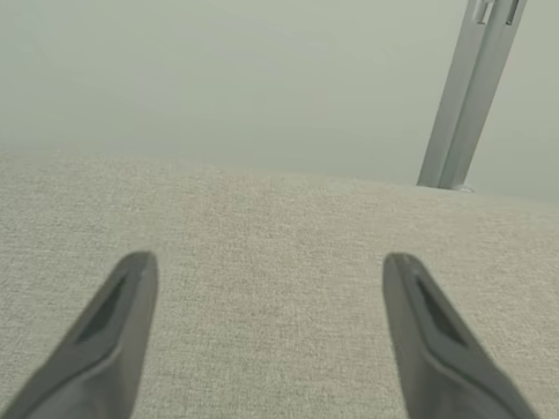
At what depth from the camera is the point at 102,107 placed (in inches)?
26.73

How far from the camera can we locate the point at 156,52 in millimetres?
651

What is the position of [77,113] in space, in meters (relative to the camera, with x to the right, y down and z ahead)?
(-0.243, -0.116, 0.680)

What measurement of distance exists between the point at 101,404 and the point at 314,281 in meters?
0.24

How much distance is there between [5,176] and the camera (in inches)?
15.25

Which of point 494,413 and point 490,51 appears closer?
point 494,413

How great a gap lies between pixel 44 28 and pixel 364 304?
0.52 metres

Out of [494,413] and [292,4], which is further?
[292,4]

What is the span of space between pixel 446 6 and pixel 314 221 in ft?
1.24

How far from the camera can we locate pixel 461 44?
654 millimetres

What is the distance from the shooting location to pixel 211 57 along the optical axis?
0.66m

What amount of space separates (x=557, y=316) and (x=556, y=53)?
44.1 cm

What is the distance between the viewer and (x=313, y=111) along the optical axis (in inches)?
27.13

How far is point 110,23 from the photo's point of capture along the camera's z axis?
2.078 ft

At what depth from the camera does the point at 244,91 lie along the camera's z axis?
2.214ft

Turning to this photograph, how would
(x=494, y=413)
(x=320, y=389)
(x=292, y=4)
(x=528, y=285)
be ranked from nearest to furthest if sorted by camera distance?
(x=494, y=413), (x=320, y=389), (x=528, y=285), (x=292, y=4)

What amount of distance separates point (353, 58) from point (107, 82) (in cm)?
28.7

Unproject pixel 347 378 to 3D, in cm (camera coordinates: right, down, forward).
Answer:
(3.1, 7.8, 25.8)

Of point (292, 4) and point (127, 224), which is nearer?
point (127, 224)

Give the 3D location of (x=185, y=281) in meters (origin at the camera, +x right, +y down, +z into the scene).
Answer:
(-0.051, 0.039, 0.303)

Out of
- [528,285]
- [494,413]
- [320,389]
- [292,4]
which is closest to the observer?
[494,413]

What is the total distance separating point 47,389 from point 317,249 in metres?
0.28

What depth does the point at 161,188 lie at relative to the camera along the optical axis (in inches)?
15.61
